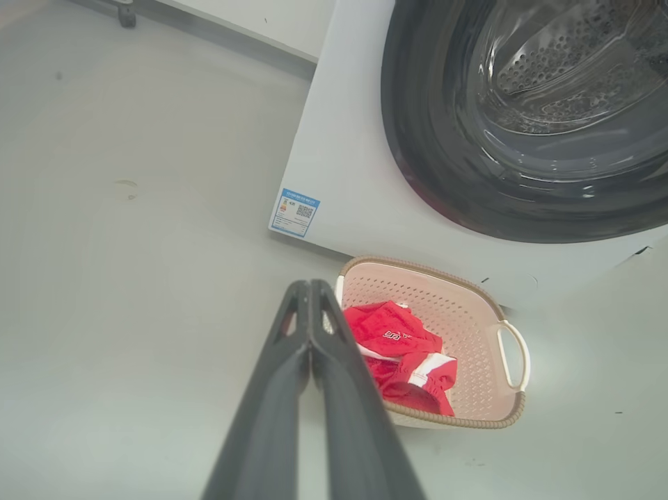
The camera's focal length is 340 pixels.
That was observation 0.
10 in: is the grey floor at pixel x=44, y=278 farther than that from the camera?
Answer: Yes.
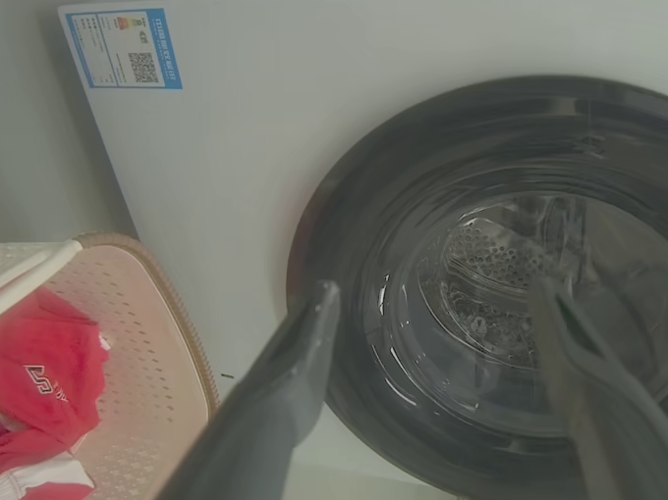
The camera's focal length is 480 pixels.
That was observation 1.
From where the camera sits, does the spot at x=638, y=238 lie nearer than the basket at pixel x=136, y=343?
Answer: Yes.
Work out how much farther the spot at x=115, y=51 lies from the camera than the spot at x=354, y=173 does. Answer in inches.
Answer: The camera's distance to the spot at x=115, y=51 is greater than its distance to the spot at x=354, y=173 by 3.4 in.
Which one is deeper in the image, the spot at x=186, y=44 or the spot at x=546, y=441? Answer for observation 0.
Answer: Looking at the spot at x=546, y=441 and the spot at x=186, y=44, the one further back is the spot at x=186, y=44.
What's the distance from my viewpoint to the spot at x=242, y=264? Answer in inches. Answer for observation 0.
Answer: The spot at x=242, y=264 lies at roughly 25.1 in from the camera.
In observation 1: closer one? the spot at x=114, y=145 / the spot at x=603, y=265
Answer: Measured from the camera, the closer of the spot at x=114, y=145 and the spot at x=603, y=265 is the spot at x=603, y=265.
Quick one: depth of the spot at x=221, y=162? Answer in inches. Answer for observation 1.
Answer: The distance between the lens and the spot at x=221, y=162 is 19.9 in.
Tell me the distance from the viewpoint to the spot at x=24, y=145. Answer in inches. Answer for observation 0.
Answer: In camera coordinates, the spot at x=24, y=145 has a depth of 24.9 in.
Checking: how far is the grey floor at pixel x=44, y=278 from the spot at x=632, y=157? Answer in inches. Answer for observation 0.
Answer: The direct distance between the grey floor at pixel x=44, y=278 and the spot at x=632, y=157 works out to 33.5 in.
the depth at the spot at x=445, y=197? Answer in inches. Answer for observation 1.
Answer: The depth of the spot at x=445, y=197 is 15.9 in.
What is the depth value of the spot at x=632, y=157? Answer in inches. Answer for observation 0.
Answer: The spot at x=632, y=157 lies at roughly 17.6 in from the camera.
